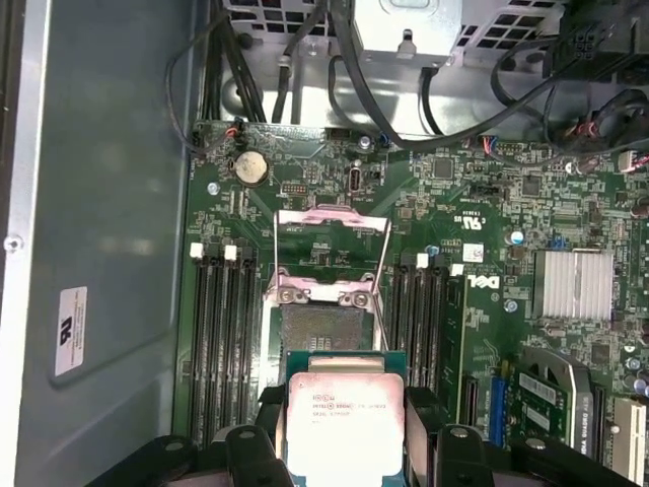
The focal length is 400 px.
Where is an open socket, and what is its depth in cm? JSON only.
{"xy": [322, 327], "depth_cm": 25.4}
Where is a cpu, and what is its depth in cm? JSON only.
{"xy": [345, 420], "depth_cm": 14.4}
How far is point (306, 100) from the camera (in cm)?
27.5
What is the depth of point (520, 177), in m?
0.262
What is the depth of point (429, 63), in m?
0.187
